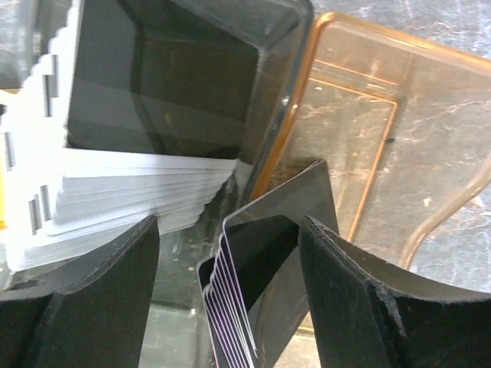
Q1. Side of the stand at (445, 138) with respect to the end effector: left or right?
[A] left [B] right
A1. [B] right

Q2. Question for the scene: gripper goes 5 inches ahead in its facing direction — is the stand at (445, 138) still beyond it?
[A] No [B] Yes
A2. [A] No

